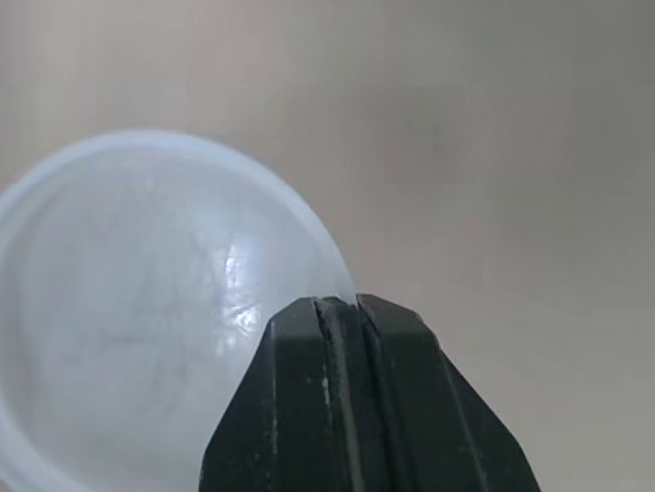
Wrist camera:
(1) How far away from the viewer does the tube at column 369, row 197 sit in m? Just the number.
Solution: Not in this picture
(2) What is the distance between the camera and the lid at column 99, row 398 in m? Just the number.
Solution: 0.106
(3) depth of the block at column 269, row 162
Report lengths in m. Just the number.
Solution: Not in view
